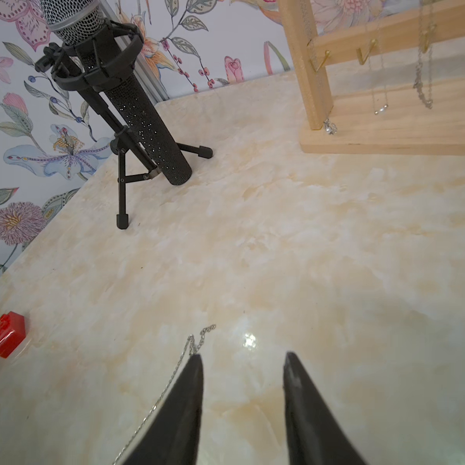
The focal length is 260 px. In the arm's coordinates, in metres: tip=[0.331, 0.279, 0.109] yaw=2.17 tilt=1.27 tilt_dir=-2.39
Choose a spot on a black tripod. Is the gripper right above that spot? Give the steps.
Black tripod: at (143, 136)
Where the gripper would land: (312, 420)
Gap right in the image: about -0.141 m
Gap up in the image: about 0.272 m
Image right, in the arm's axes = (cos(yaw), sin(yaw)) = (cos(2.17), sin(2.17)) = (-0.564, 0.826)
Image up, in the arm's axes = (-sin(yaw), cos(yaw)) = (-0.826, -0.564)
Move = gap right * image right + gap up * image up = -0.141 * (-0.564, 0.826) + 0.272 * (-0.826, -0.564) = (-0.145, -0.270) m
New position = tip + move = (0.331, 0.279) + (-0.145, -0.270) = (0.186, 0.009) m
Distance to move = sqrt((-0.145)^2 + (-0.270)^2) = 0.306 m
Lined up (within 0.02 m)? 0.306 >= 0.02, so no
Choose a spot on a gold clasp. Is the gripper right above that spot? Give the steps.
Gold clasp: at (373, 42)
Where the gripper would land: (312, 420)
Gap right in the image: about 0.116 m
Gap up in the image: about 0.219 m
Image right, in the arm's axes = (cos(yaw), sin(yaw)) = (cos(2.17), sin(2.17)) = (-0.564, 0.826)
Image up, in the arm's axes = (-sin(yaw), cos(yaw)) = (-0.826, -0.564)
Move = gap right * image right + gap up * image up = 0.116 * (-0.564, 0.826) + 0.219 * (-0.826, -0.564) = (-0.246, -0.028) m
New position = tip + move = (0.331, 0.279) + (-0.246, -0.028) = (0.085, 0.251) m
Distance to move = sqrt((-0.246)^2 + (-0.028)^2) = 0.248 m
Lined up (within 0.02 m)? 0.248 >= 0.02, so no
